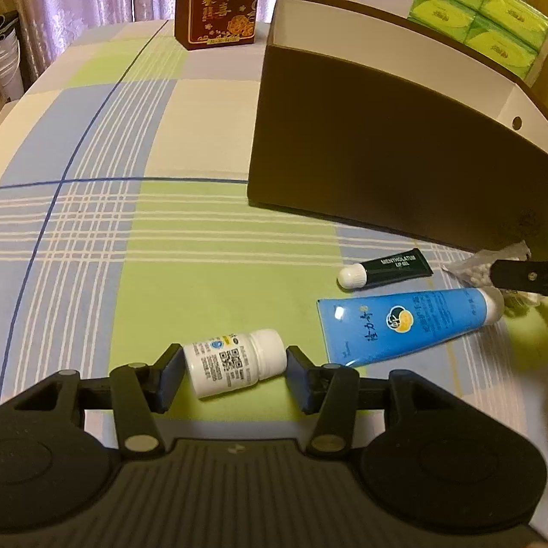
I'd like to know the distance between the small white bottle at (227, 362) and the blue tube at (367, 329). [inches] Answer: 3.5in or so.
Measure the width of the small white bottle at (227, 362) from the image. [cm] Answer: Approximately 2.6cm.
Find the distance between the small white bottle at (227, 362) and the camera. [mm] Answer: About 139mm.
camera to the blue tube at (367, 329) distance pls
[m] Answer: About 0.175m from the camera.
